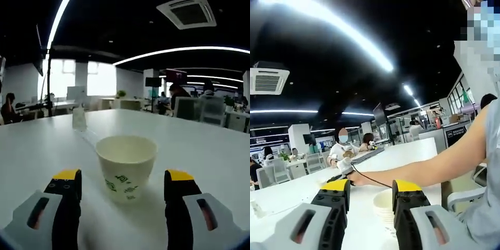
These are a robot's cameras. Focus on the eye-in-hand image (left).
- the spot at (80, 162) camera depth: 0.22 m
- depth reading for the spot at (96, 86): 5.22 m
- distance from the spot at (142, 87) to the spot at (122, 83): 1.67 m
